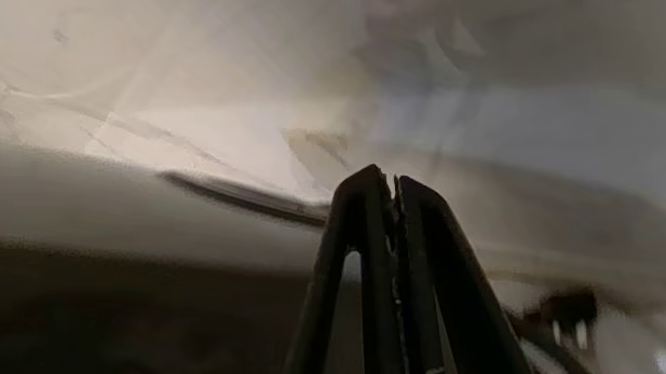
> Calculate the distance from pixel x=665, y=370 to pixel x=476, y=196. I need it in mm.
approximately 150 mm
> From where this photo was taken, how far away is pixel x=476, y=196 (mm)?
approximately 438 mm
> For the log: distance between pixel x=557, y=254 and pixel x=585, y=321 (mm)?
approximately 47 mm
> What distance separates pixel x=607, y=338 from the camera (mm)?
approximately 435 mm
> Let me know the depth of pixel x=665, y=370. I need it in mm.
approximately 408 mm
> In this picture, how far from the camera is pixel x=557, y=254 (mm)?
approximately 455 mm
